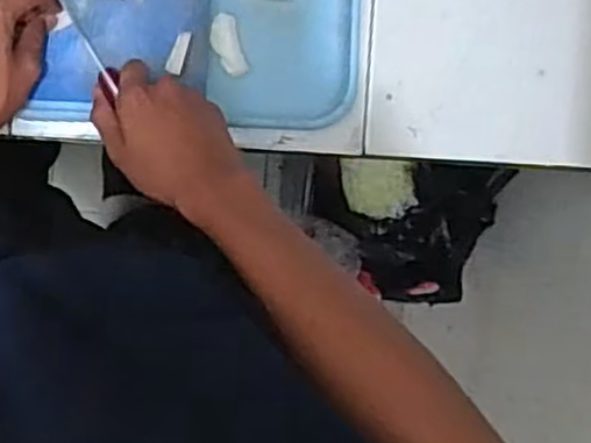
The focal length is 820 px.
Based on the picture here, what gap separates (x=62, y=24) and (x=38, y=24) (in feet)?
0.082

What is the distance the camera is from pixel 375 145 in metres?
0.716

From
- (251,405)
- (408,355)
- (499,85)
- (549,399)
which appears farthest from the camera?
(549,399)

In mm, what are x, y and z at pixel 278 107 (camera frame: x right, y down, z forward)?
(-15, -95, 678)

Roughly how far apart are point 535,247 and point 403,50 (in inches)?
16.34

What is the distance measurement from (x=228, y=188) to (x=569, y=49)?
14.25 inches

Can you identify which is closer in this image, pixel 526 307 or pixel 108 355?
pixel 108 355

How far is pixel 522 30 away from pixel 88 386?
507 millimetres

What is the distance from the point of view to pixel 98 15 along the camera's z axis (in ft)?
2.054

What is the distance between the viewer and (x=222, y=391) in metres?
0.395

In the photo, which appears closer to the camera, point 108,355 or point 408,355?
point 108,355

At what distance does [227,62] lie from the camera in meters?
0.657

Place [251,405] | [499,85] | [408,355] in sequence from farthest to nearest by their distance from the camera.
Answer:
[499,85], [408,355], [251,405]

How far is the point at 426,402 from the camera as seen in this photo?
1.407 ft

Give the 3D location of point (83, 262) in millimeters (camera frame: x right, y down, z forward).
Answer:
(-124, 24, 470)

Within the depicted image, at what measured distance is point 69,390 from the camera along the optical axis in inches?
15.00

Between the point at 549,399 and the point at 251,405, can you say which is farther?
the point at 549,399

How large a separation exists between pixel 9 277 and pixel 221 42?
29.0 cm

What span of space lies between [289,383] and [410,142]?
345 millimetres

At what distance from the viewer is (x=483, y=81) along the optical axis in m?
0.723

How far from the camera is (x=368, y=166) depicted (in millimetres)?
1154

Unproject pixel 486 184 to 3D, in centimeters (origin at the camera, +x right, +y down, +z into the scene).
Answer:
(23.9, -5.1, 108.2)

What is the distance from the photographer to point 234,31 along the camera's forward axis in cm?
66.1
